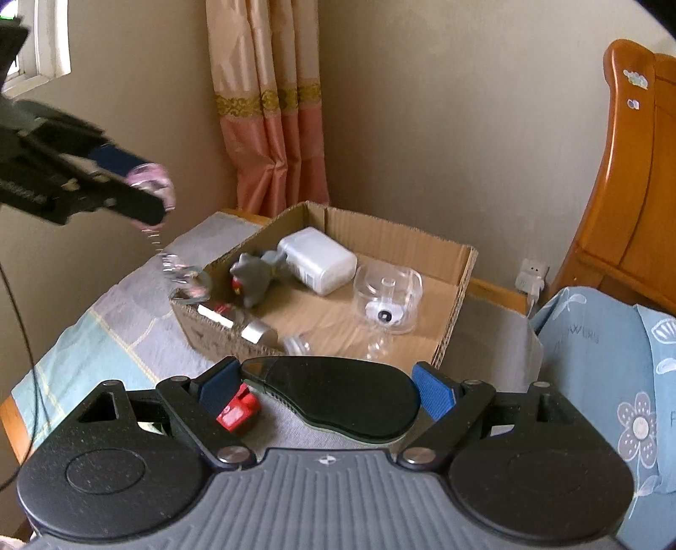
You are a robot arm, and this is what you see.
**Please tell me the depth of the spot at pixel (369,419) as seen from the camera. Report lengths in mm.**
It's about 119 mm away.

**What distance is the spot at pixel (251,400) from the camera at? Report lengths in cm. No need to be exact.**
Looks like 27 cm.

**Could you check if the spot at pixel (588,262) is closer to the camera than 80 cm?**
Yep.

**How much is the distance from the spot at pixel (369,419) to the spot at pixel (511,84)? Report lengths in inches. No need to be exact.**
My estimate is 33 in.

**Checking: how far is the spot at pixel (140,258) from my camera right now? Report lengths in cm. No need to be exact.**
65 cm or so.

